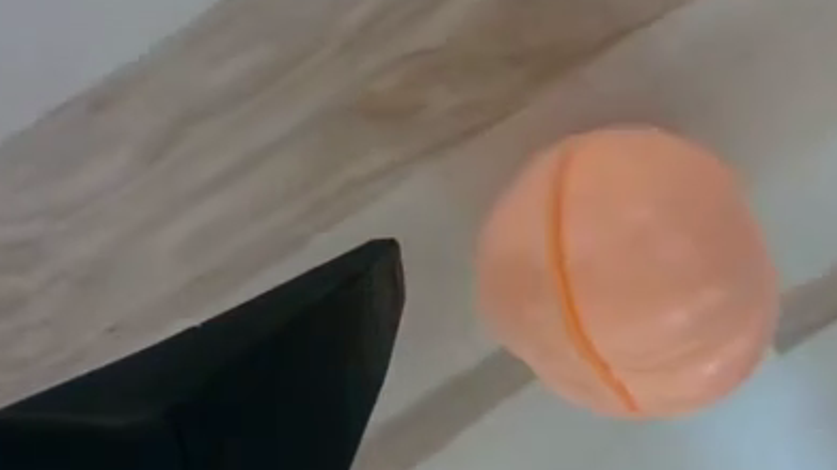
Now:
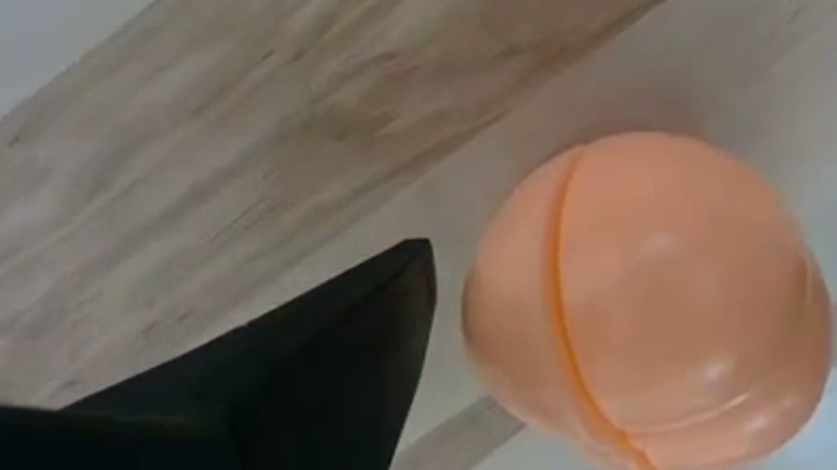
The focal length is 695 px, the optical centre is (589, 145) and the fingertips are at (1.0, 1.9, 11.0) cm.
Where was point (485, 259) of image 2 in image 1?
[500, 222]
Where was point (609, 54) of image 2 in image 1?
[604, 64]
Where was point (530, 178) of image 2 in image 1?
[536, 162]
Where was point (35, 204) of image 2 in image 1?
[108, 162]
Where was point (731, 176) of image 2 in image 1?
[699, 167]
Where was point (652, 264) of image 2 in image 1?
[635, 233]
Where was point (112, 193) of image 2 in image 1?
[172, 158]
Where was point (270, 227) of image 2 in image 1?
[308, 195]
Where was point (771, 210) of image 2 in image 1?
[731, 196]
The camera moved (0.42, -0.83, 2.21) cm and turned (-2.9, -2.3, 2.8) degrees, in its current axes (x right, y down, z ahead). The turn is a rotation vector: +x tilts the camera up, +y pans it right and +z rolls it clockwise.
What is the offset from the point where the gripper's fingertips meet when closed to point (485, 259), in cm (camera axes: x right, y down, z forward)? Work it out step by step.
In image 1: (500, 222)
Lens distortion: small
With the camera's turn undone = (500, 222) rotated by (2.9, 2.3, -2.8) degrees = (532, 190)
Parallax in y = 190 - 259 = -69 px
Pixels from centre = 190 - 145 = 45 px
Depth = (focal length · move down - pixels from centre · move ahead) / parallax = (695 · (-0.83) - 45 · 2.21) / (-69) = (-576.85 - 99.45) / (-69) = -676.3 / (-69) = 9.8 cm
Right of the camera = (x - centre x) · depth / focal length = (485 - 589) · 9.8 / 695 = -1.5 cm
Down from the camera = (y - centre y) · depth / focal length = (259 - 145) · 9.8 / 695 = 1.6 cm
From the fingertips = (right, down, depth) - fingertips = (-1.5, 1.6, 9.8) - (1.0, 1.9, 11.0) = (-2.5, -0.3, -1.2) cm
Between the fingers? maybe
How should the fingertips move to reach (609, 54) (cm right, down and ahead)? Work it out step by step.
In image 1: (604, 64)
Lens distortion: small
With the camera's turn undone = (604, 64) rotated by (2.9, 2.3, -2.8) degrees = (627, 27)
Parallax in y = 27 - 54 = -27 px
Pixels from centre = 27 - 145 = -118 px
Depth = (focal length · move down - pixels from centre · move ahead) / parallax = (695 · (-0.83) - (-118) · 2.21) / (-27) = (-576.85 - (-260.78)) / (-27) = -316.07 / (-27) = 11.7 cm
Right of the camera = (x - centre x) · depth / focal length = (609 - 589) · 11.7 / 695 = 0.3 cm
Down from the camera = (y - centre y) · depth / focal length = (54 - 145) · 11.7 / 695 = -1.5 cm
From the fingertips = (right, down, depth) - fingertips = (0.3, -1.5, 11.7) - (1.0, 1.9, 11.0) = (-0.7, -3.4, 0.7) cm
Between the fingers? no
